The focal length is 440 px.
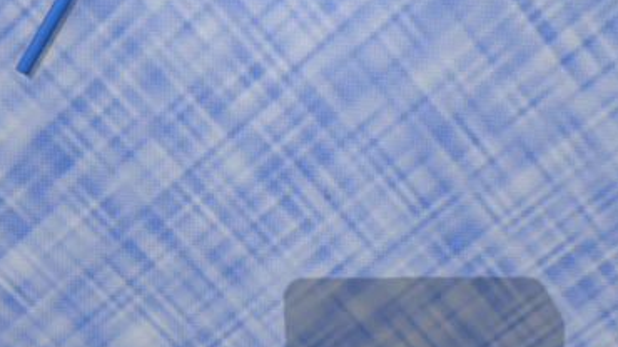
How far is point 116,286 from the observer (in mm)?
130

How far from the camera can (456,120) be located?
116 mm

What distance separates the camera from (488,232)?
11.9cm

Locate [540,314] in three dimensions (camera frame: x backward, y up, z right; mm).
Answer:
(-122, -40, 66)

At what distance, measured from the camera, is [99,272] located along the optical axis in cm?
12.9

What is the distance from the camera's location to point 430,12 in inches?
4.42

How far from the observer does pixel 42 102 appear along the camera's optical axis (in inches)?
4.85

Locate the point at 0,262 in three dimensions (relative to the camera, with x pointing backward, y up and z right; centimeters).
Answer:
(-13.1, -2.5, -8.7)

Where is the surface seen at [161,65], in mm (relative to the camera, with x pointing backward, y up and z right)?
(-119, 28, -38)

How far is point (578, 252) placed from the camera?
0.118 metres

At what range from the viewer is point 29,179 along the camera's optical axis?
0.127m

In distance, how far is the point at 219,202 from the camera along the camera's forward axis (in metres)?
0.124
